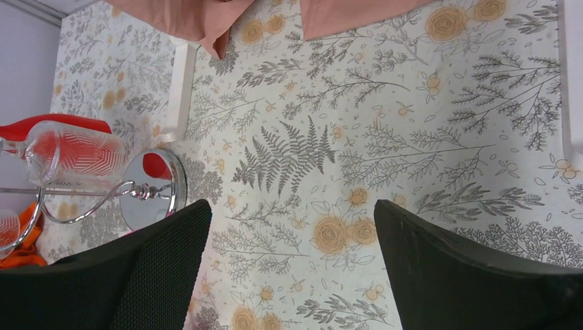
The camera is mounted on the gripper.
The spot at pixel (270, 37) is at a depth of 42 cm.
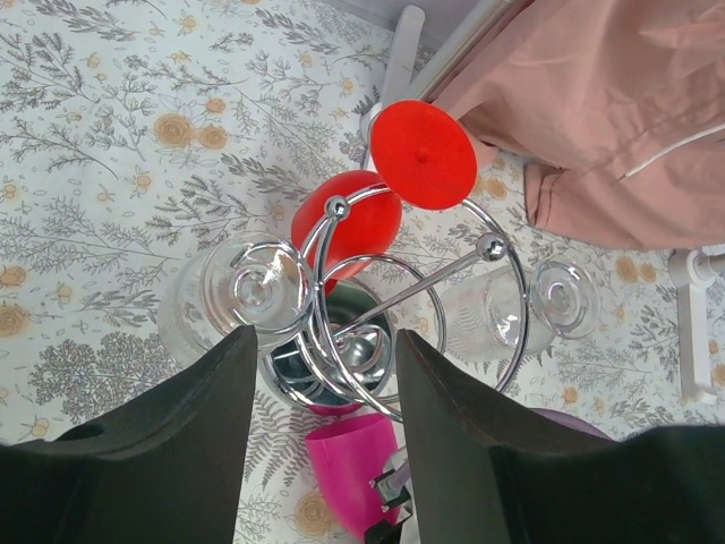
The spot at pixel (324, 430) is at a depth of 44 cm.
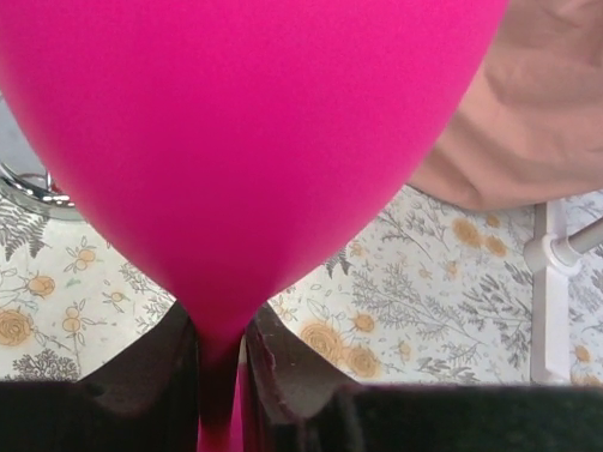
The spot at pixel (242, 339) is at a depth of 12 cm.
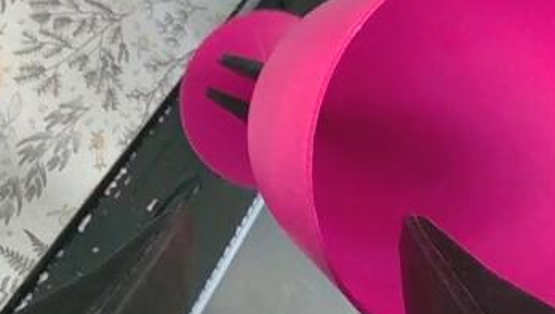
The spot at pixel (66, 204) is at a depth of 51 cm.
